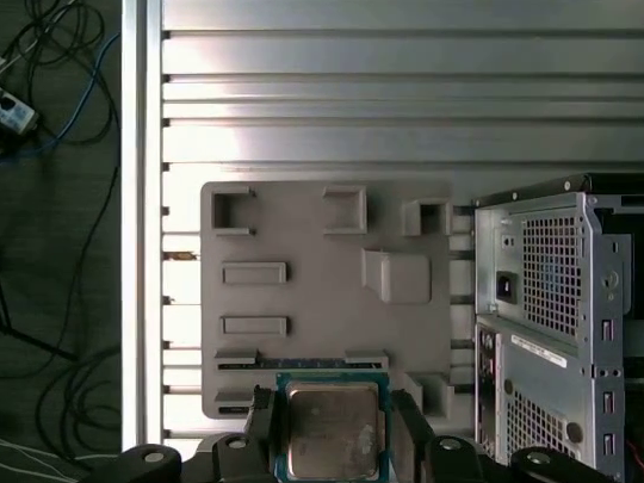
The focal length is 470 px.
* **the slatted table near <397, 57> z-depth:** 42.2 cm
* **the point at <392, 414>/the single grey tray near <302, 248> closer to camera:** The point at <392, 414>
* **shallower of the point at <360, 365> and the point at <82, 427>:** The point at <360, 365>
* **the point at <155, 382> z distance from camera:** 41.6 cm
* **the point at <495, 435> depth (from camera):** 37.6 cm
